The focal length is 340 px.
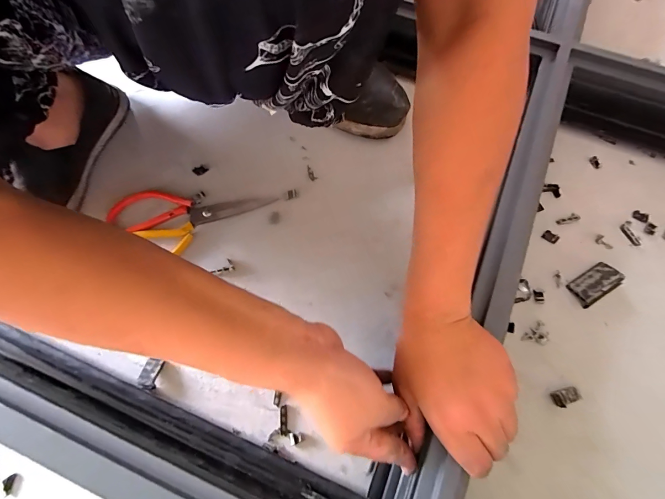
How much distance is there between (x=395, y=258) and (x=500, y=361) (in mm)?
162

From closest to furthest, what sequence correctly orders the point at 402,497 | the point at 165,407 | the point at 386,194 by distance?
the point at 402,497 < the point at 165,407 < the point at 386,194

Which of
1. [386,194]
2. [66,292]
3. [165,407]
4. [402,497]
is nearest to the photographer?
[66,292]

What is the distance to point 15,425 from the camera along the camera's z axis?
0.914 ft

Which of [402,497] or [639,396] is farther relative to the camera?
[639,396]

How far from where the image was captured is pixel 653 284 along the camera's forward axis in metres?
0.400

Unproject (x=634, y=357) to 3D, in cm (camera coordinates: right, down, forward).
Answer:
(32.2, 11.6, 36.5)

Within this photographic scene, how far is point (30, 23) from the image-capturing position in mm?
271

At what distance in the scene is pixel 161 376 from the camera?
1.189 feet

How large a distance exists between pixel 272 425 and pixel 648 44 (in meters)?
0.778

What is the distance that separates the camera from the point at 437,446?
276 millimetres

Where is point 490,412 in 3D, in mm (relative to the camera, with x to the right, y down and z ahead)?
(113, 117, 247)

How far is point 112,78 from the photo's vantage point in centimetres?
44.9

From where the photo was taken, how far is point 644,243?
1.356 feet

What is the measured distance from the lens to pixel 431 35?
233 millimetres

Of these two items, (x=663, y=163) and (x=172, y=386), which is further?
(x=663, y=163)

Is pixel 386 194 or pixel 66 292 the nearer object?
pixel 66 292

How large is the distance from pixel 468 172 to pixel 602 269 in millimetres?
273

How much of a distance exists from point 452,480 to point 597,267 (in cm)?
29.5

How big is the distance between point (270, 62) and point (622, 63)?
446mm

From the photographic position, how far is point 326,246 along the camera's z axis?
0.409 m

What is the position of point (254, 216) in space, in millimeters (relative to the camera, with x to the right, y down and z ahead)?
(-95, -41, 417)

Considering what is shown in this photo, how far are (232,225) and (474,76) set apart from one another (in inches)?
11.56
